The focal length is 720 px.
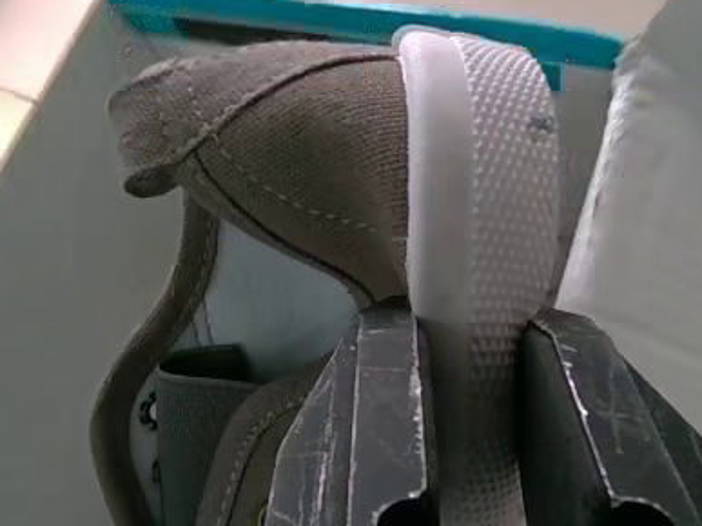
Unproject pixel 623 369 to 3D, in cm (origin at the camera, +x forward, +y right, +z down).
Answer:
(7.3, 2.9, 1.1)

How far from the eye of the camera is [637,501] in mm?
58

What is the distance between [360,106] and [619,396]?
0.053 meters

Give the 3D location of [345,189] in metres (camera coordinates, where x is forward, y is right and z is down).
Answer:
(0.100, 0.000, -0.010)

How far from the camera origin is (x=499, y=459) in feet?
0.294

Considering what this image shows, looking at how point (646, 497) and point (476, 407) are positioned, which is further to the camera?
point (476, 407)

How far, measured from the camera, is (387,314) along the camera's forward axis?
0.286ft

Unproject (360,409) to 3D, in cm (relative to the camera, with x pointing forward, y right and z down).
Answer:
(6.8, 0.1, 1.4)

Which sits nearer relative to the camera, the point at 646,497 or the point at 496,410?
the point at 646,497

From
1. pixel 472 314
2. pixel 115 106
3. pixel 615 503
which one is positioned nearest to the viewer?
pixel 615 503

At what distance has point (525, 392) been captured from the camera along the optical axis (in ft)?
0.273

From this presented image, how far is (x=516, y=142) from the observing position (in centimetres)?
8.8

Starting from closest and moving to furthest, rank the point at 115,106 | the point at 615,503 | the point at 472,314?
the point at 615,503, the point at 472,314, the point at 115,106

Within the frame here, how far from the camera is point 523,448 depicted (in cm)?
8.6

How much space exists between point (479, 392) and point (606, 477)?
0.027 metres

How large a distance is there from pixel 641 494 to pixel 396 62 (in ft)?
0.222

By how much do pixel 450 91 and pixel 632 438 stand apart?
1.85 inches

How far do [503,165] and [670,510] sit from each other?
4.4cm

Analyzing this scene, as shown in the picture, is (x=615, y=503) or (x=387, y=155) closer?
(x=615, y=503)

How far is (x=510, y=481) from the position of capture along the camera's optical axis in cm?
9.2

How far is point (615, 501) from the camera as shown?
0.058 meters

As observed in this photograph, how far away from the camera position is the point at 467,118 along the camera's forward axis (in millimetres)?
87
